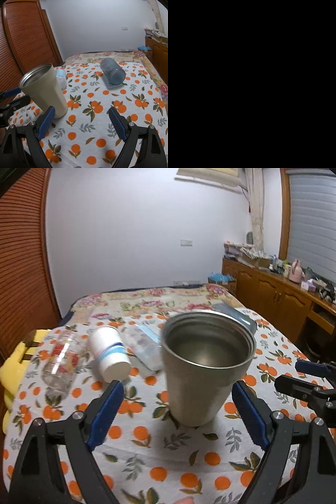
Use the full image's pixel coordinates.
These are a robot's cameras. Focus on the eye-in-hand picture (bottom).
From where this photo was taken, how far away is the beige steel-lined cup at (200, 372)? (in centimetres) Round it. Say it as you would aloud.
=> eleven centimetres
From where this photo was taken, how far away is the paper cup at (108, 351)? (in centimetres) Round it. Say it as you would aloud.
=> twenty-four centimetres
From where this photo was taken, how far away is the wooden cabinet at (280, 298)? (in centimetres) Round it. Say it as you would aloud.
=> one hundred twenty-three centimetres
From where this photo was taken, how far away is point (305, 300)? (in centimetres) Round it. Say it as you would aloud.
=> ninety-five centimetres
From where this photo was taken, how far away is point (181, 307)? (in centimetres) Round it. Say it as you would aloud.
=> one hundred fourteen centimetres
From where this photo was taken, how far away is point (49, 358)? (in centimetres) Round it. Say it as you would aloud.
=> twenty-two centimetres
